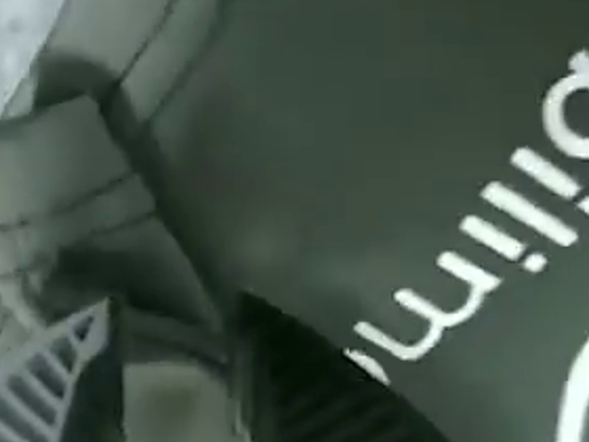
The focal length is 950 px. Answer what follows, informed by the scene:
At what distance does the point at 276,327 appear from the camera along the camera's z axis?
125 millimetres

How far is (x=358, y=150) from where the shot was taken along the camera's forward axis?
0.15 metres

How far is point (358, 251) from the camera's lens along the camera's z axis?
154mm

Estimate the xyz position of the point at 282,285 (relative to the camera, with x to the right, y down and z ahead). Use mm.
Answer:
(-2, 10, 155)

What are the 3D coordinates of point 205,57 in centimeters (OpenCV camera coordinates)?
(-1.3, -2.3, 13.6)

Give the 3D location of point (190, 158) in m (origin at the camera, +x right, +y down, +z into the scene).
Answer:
(-0.016, -0.009, 0.144)

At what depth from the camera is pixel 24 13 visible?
0.14 m

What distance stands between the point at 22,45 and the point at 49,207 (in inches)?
0.99

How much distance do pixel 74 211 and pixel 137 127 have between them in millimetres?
16

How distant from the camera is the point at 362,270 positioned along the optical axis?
0.16 metres

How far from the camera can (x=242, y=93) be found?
14.0 cm

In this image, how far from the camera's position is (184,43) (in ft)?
0.44

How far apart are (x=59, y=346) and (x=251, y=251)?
0.146 feet

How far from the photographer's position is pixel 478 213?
152mm

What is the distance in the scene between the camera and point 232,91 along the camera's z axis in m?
0.14
